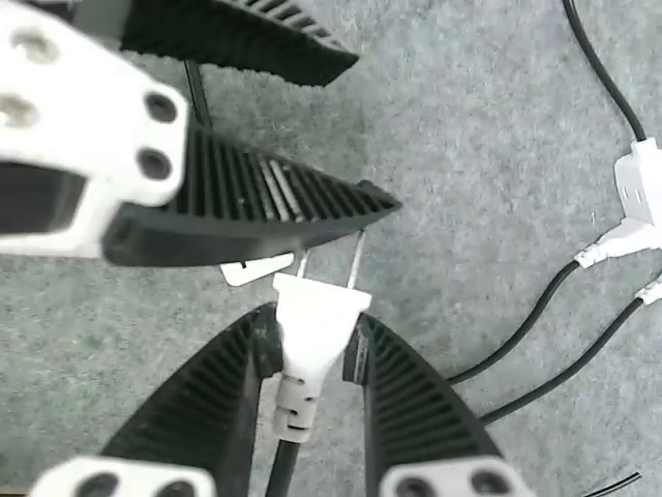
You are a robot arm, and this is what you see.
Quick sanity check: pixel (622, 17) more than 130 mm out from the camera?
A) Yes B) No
A

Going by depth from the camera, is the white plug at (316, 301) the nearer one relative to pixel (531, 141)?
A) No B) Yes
B

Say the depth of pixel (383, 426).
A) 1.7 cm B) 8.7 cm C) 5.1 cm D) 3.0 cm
B

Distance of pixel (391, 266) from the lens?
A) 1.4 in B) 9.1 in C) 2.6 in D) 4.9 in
B

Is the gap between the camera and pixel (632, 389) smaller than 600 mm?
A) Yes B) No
A

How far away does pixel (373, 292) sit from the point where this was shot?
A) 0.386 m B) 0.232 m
B

